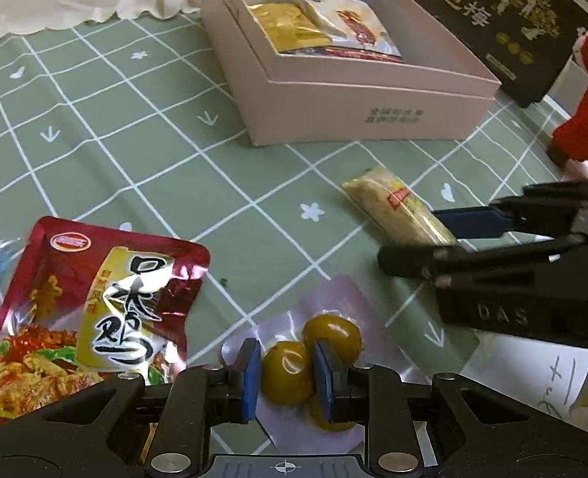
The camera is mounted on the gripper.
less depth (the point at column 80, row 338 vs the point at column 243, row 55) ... the point at column 80, row 338
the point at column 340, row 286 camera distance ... 201 mm
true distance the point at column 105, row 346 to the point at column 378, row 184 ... 167 mm
